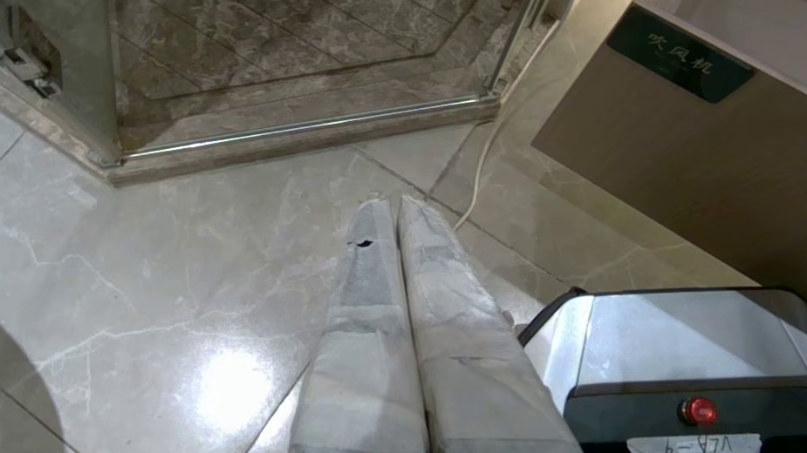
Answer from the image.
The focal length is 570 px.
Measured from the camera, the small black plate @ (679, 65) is 41.4 centimetres away.
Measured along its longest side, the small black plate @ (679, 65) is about 9.6 centimetres.
